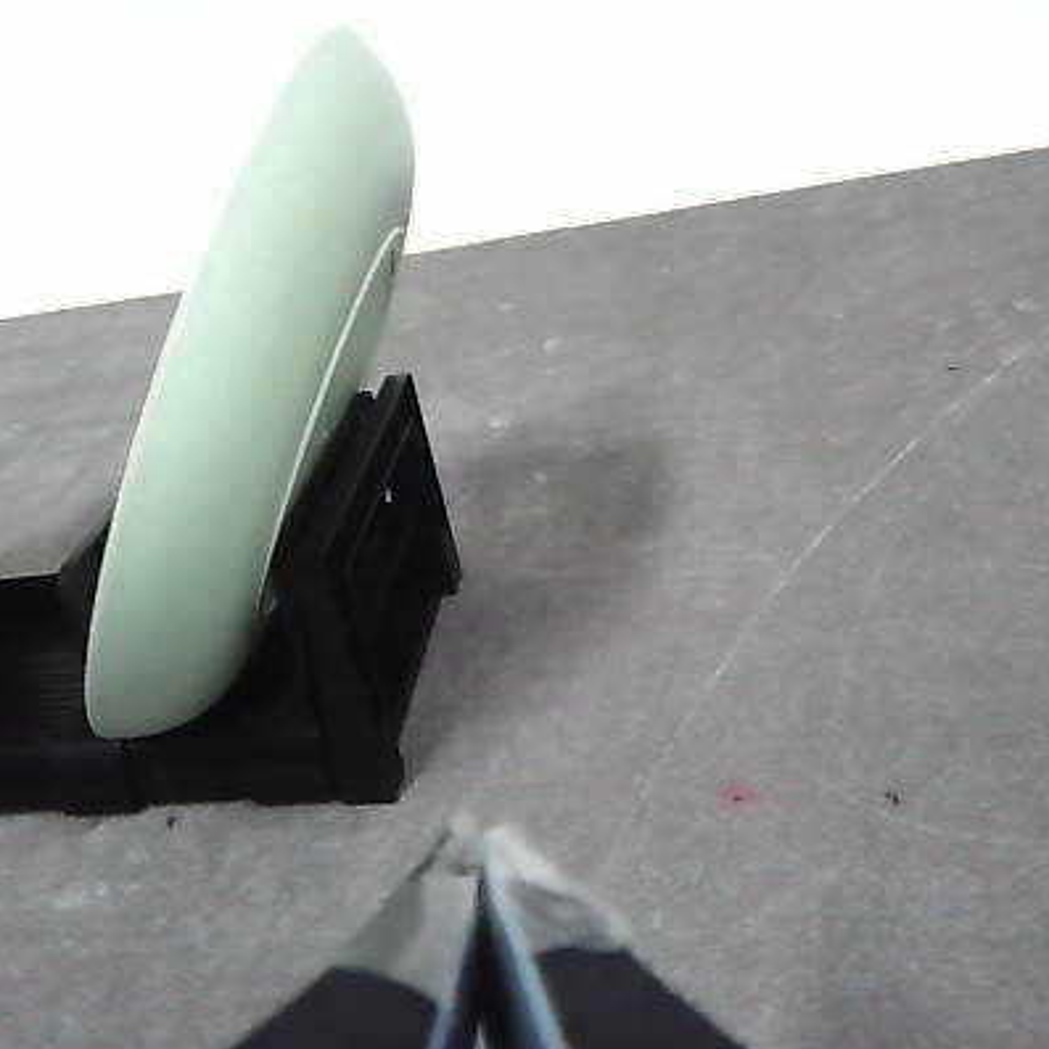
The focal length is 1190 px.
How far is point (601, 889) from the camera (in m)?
0.29
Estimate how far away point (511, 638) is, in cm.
38.5
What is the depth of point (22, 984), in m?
0.30
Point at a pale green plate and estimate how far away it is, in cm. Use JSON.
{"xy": [278, 326], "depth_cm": 24.8}
